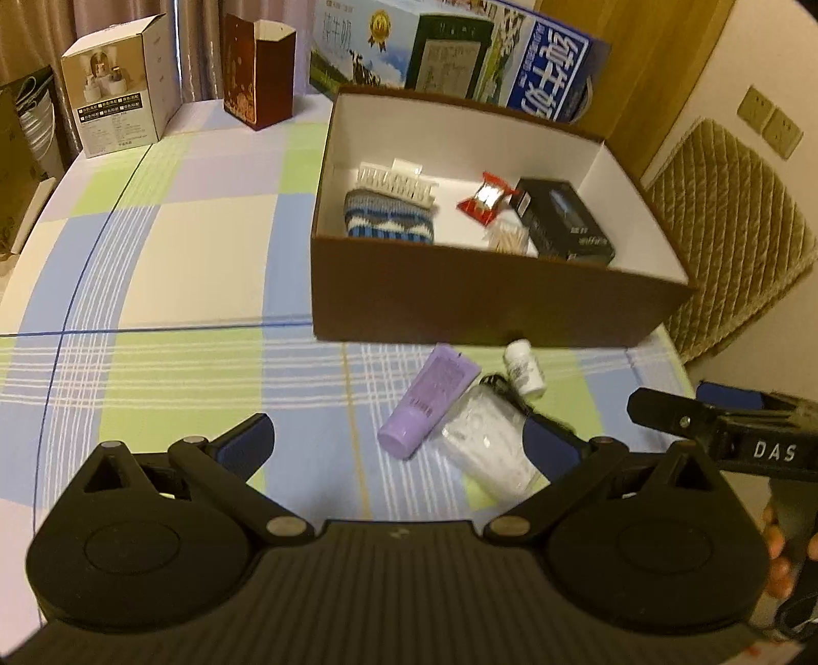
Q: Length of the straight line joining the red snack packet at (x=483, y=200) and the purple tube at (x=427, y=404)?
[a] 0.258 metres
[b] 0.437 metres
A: a
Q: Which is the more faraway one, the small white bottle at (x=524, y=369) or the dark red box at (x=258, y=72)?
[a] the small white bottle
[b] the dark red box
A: b
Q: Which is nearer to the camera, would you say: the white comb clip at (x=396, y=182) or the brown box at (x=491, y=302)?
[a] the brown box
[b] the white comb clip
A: a
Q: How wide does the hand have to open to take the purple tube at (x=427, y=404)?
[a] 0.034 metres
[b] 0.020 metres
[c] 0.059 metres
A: a
